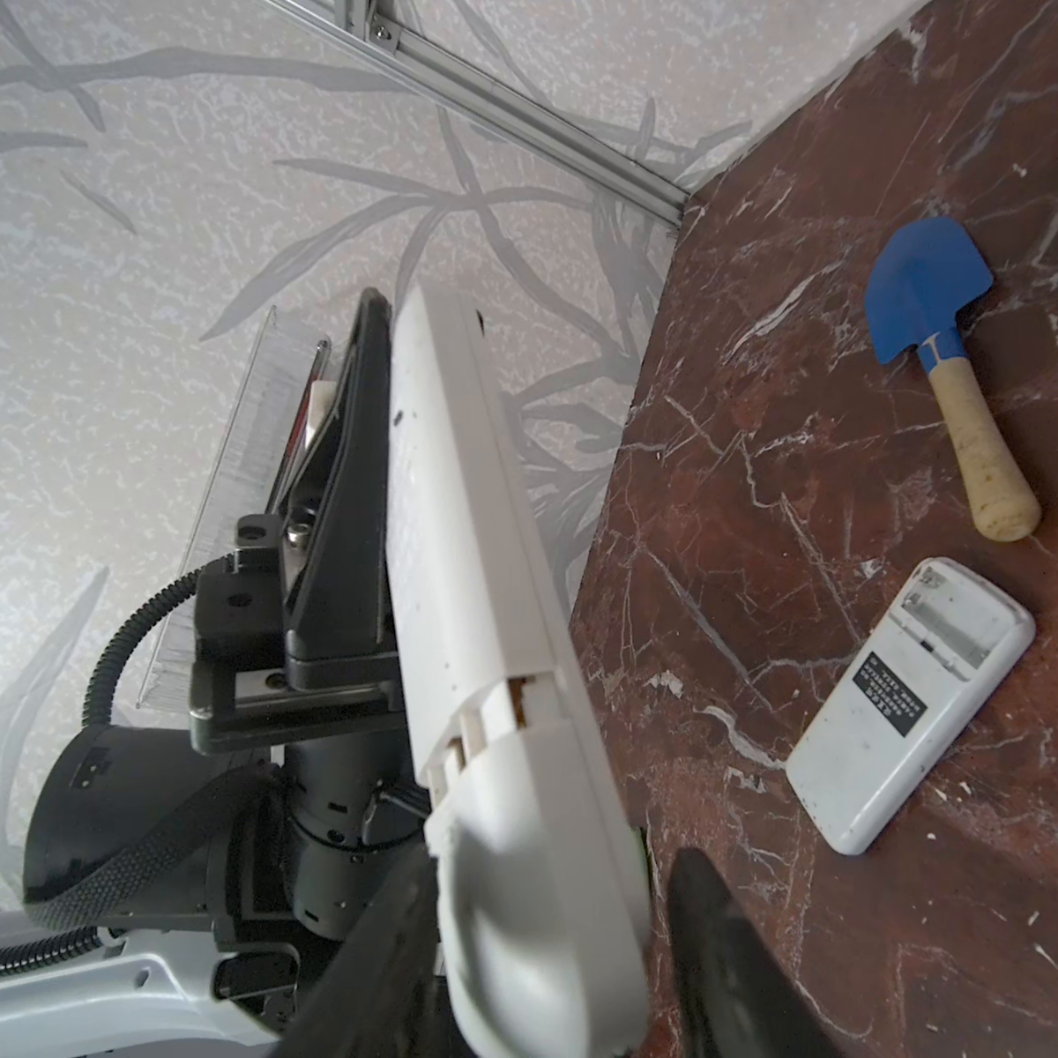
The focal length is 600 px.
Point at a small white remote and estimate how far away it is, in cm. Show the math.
Position in the image: (912, 706)
Endpoints: (813, 819), (990, 583)
Size in pixels = √((990 - 813)² + (819 - 583)²) = 295 px
True size ≈ 13.2 cm
Distance = focal length × true size / size in pixels = 600 × 13.2 / 295 = 26.8 cm
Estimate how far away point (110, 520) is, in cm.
60.2
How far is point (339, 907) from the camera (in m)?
0.20
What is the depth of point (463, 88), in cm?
65.1
